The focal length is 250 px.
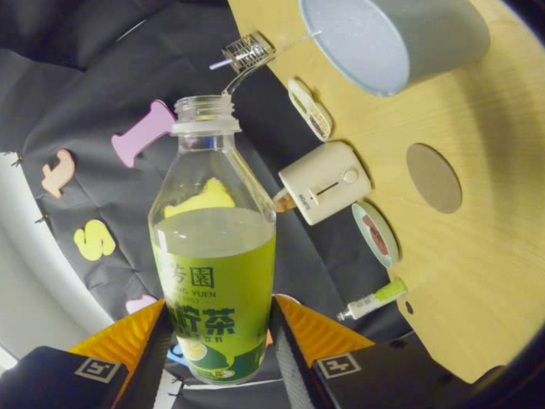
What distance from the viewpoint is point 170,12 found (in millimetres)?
598

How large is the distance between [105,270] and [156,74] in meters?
0.95

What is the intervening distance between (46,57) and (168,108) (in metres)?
0.58

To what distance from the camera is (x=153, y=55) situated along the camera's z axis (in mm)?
668

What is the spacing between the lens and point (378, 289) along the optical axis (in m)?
0.85

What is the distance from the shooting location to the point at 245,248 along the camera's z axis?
9.9cm

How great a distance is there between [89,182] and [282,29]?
3.040 ft

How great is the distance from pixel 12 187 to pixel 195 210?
1.73m

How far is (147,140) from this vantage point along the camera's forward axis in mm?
775

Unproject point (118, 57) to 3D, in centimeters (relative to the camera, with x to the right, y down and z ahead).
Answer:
(-56.1, -65.9, 66.1)

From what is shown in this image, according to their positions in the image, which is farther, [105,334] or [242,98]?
[242,98]

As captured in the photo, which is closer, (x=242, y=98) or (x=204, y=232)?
(x=204, y=232)

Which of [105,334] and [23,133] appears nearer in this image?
[105,334]

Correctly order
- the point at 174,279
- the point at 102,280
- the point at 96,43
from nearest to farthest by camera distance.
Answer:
1. the point at 174,279
2. the point at 96,43
3. the point at 102,280

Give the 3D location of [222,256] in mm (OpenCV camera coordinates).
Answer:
(-19, 24, 95)

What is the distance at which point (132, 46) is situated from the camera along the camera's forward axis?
0.65 m

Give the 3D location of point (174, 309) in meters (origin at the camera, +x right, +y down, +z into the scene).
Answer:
(-0.045, 0.060, 0.105)

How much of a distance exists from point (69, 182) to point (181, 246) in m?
1.10

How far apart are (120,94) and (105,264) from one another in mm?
813

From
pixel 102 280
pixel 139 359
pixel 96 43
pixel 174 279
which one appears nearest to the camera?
pixel 139 359

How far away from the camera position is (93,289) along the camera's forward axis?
2.916ft

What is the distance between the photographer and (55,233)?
0.86 meters

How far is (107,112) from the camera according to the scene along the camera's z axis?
74.5 centimetres
